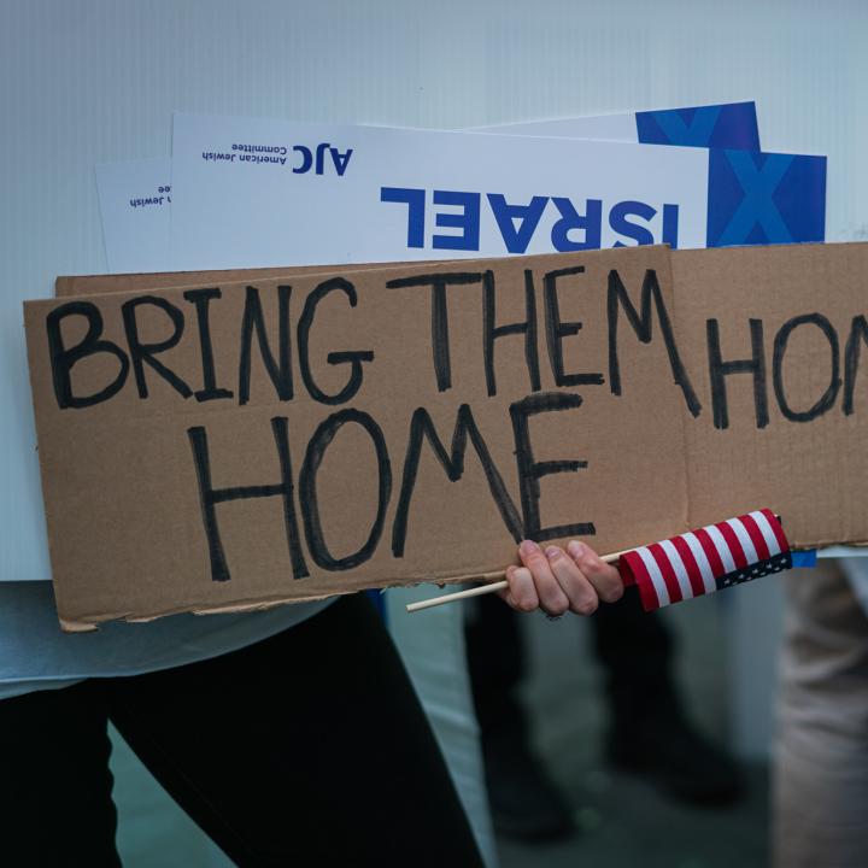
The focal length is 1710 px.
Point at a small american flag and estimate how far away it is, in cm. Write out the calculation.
Position in the image: (707, 559)
Endpoints: (625, 582), (786, 538)
Size in pixels = sqrt((786 - 625)^2 + (582 - 538)^2) = 167 px
Real size: about 10.8 cm
Distance from the camera = focal length * real size / size in pixels = 1710 * 10.8 / 167 = 110.6 cm
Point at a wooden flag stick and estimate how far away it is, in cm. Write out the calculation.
Position in the image: (487, 587)
Endpoints: (408, 606), (629, 549)
Size in pixels = sqrt((629 - 408)^2 + (606 - 549)^2) = 228 px
Real size: about 15.0 cm
Distance from the camera = focal length * real size / size in pixels = 1710 * 15.0 / 228 = 112.5 cm
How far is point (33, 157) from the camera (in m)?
1.120
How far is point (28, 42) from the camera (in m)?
1.123
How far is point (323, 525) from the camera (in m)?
1.114
